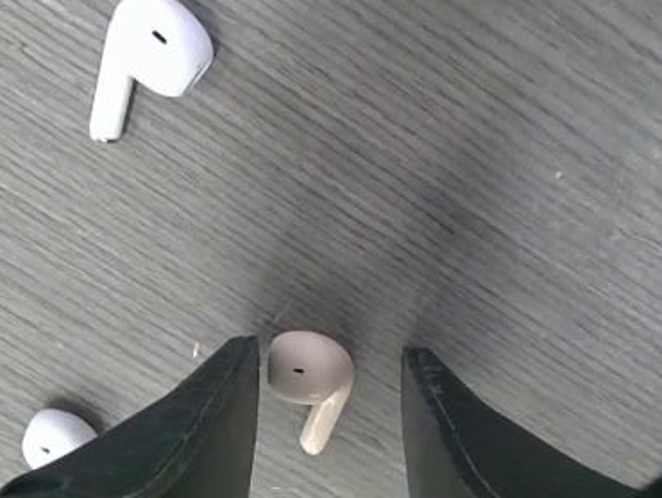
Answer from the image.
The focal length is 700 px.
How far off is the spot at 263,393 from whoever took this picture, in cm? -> 15.9 centimetres
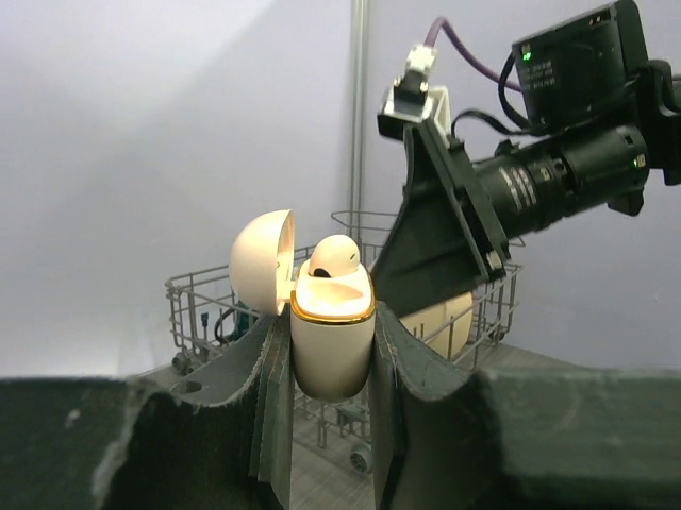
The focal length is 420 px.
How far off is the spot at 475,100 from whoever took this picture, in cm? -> 85.3 centimetres
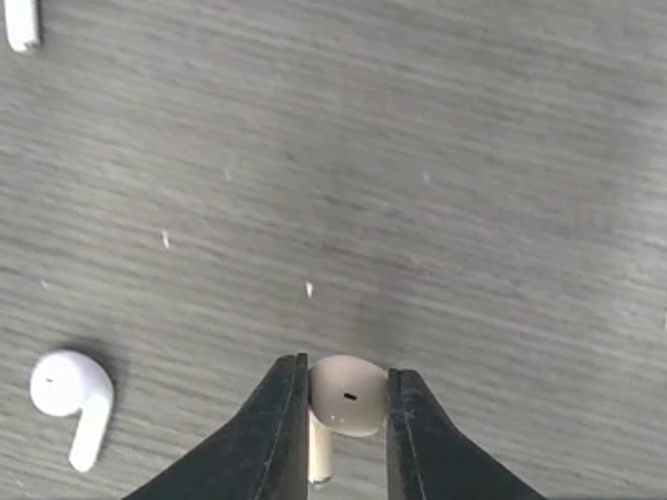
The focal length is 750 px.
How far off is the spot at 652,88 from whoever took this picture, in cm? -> 15.1 centimetres
